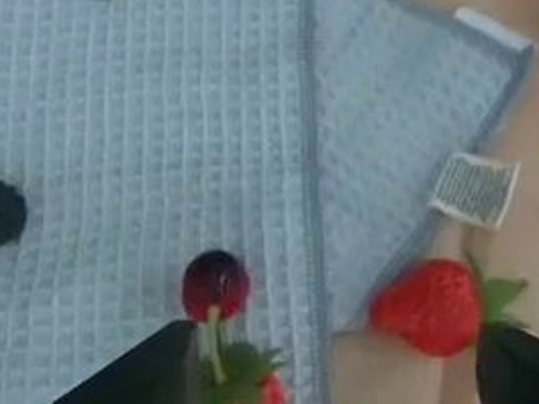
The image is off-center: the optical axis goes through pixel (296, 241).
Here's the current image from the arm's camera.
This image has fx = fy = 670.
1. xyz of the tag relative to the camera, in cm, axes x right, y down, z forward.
(6.3, -1.7, 23.5)
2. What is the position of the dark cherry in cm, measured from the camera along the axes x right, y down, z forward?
(-2.4, 1.4, 20.7)
